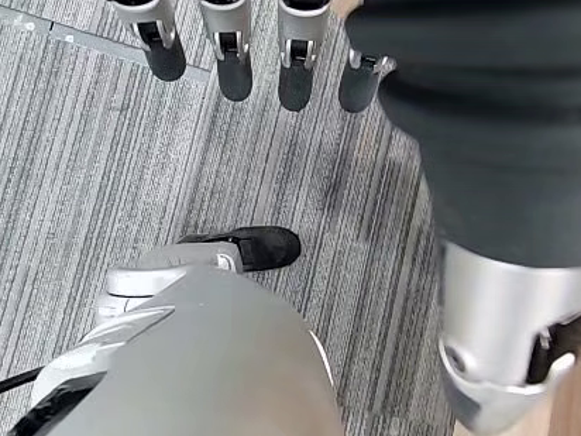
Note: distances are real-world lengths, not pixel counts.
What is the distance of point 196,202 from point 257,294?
431 millimetres

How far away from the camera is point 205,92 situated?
0.630 m

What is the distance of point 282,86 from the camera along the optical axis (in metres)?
0.186

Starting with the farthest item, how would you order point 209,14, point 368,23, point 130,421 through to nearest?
1. point 209,14
2. point 130,421
3. point 368,23

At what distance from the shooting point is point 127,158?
610 mm

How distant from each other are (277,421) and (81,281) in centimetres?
54.5

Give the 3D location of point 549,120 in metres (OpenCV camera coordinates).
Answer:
(0.030, -0.011, 0.053)

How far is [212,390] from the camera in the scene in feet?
0.428

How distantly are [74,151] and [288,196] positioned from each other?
0.311 metres

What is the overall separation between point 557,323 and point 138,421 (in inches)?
3.79

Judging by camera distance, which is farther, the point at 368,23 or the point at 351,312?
the point at 351,312

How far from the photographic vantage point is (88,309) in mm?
597

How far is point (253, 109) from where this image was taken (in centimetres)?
64.3

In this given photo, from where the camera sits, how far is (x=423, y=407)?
0.706 m

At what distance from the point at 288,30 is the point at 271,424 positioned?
12.9 cm

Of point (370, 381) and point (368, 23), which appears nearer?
point (368, 23)

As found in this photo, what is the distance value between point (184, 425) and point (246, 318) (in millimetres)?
74

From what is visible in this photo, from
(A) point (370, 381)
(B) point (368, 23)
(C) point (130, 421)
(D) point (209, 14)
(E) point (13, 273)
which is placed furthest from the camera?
(A) point (370, 381)

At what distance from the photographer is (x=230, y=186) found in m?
0.637

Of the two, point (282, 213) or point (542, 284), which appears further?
point (282, 213)

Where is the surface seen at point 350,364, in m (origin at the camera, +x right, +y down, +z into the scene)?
(0.088, 0.219, 0.676)

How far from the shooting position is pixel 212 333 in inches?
6.48

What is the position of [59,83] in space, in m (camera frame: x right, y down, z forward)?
(-0.323, -0.188, 0.594)
